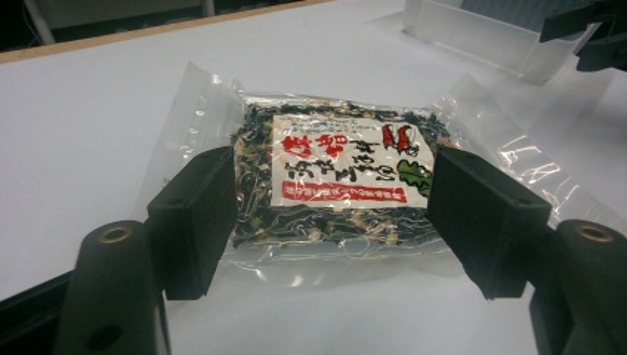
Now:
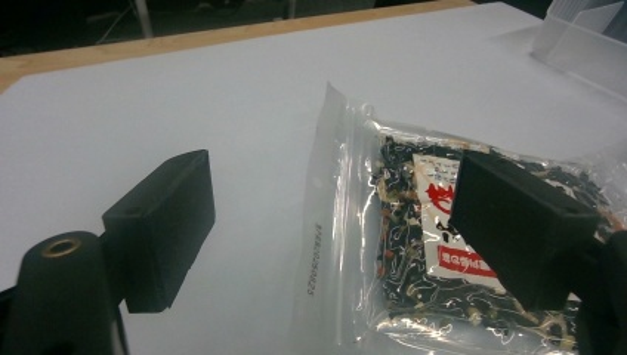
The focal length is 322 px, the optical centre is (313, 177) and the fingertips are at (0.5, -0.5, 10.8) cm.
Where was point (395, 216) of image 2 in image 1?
[248, 165]
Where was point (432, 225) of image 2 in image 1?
[281, 167]
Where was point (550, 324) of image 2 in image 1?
[379, 228]
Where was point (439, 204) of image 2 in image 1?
[291, 150]
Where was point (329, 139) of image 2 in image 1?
[188, 109]
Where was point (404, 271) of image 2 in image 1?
[251, 207]
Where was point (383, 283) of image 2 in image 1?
[235, 220]
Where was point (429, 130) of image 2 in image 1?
[293, 95]
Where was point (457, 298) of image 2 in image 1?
[297, 220]
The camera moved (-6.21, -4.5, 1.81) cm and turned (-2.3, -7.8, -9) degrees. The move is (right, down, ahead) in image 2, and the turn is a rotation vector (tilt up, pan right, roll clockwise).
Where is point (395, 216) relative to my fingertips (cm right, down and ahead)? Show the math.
Match in image 1: (248, 165)
Lens distortion: small
With the camera's turn undone = (248, 165) rotated by (2.3, 7.8, 9) degrees = (296, 146)
Parallax in x = 296 - 395 = -99 px
Pixels from centre = 296 - 313 = -17 px
Depth = (focal length * move right - pixels from centre * move ahead) / parallax = (322 * (-6.21) - (-17) * 1.81) / (-99) = (-1999.62 - (-30.77)) / (-99) = -1968.85 / (-99) = 19.9 cm
Right of the camera = (x - centre x) * depth / focal length = (395 - 313) * 19.9 / 322 = 5.1 cm
Down from the camera = (y - centre y) * depth / focal length = (216 - 177) * 19.9 / 322 = 2.4 cm
Offset = (right, down, depth) - fingertips = (5.1, 2.4, 19.9) - (0.5, -0.5, 10.8) = (4.6, 2.9, 9.1) cm
Between the fingers? no
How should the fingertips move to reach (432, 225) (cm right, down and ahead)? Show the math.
Match in image 1: (281, 167)
Lens distortion: small
With the camera's turn undone = (281, 167) rotated by (2.3, 7.8, 9) degrees = (328, 153)
Parallax in x = 328 - 432 = -104 px
Pixels from centre = 328 - 313 = 15 px
Depth = (focal length * move right - pixels from centre * move ahead) / parallax = (322 * (-6.21) - 15 * 1.81) / (-104) = (-1999.62 - 27.15) / (-104) = -2026.77 / (-104) = 19.5 cm
Right of the camera = (x - centre x) * depth / focal length = (432 - 313) * 19.5 / 322 = 7.2 cm
Down from the camera = (y - centre y) * depth / focal length = (225 - 177) * 19.5 / 322 = 2.9 cm
Offset = (right, down, depth) - fingertips = (7.2, 2.9, 19.5) - (0.5, -0.5, 10.8) = (6.7, 3.4, 8.7) cm
Between the fingers? no
